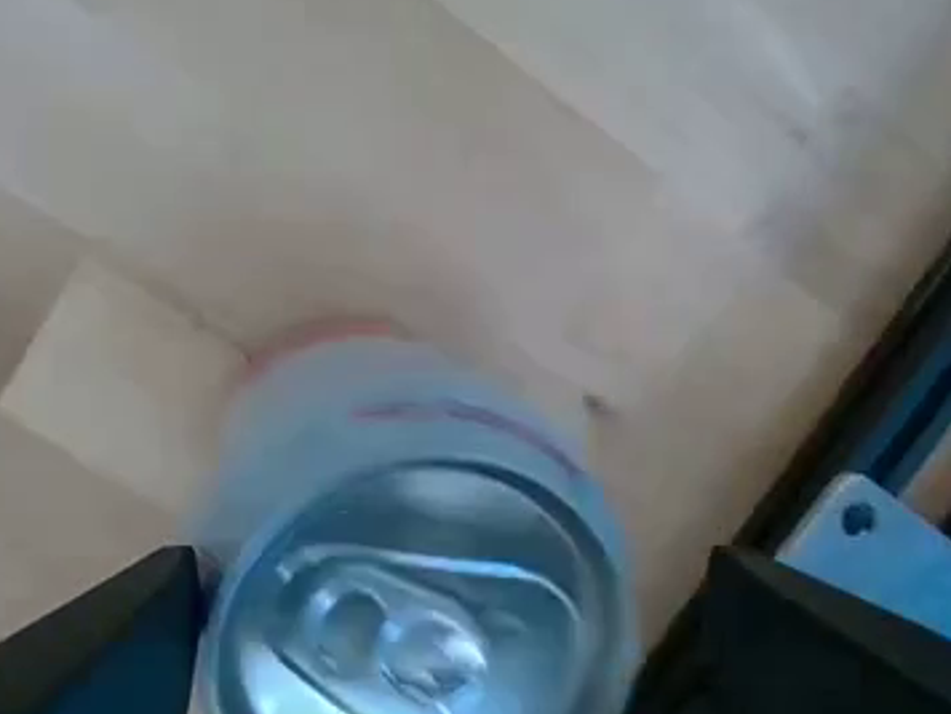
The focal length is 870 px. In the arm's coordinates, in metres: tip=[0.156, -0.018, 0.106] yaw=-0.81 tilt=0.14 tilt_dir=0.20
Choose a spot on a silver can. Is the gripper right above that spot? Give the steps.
Silver can: at (418, 667)
Spot straight below the gripper: (467, 574)
Offset right in the picture: about -0.006 m
Offset up in the picture: about -0.012 m
Picture right, in the arm's axes = (cos(yaw), sin(yaw)) = (cos(-0.81), sin(-0.81)) = (0.689, -0.724)
Picture up, in the arm's axes = (-sin(yaw), cos(yaw)) = (0.724, 0.689)
Move = offset right * picture right + offset up * picture up = -0.006 * (0.689, -0.724) + (-0.012) * (0.724, 0.689) = (-0.013, -0.004) m
New position = tip + move = (0.156, -0.018) + (-0.013, -0.004) = (0.143, -0.022) m
Length of the move = sqrt((-0.013)^2 + (-0.004)^2) = 0.014 m
Lined up (within 0.02 m)? 0.014 < 0.02, so yes
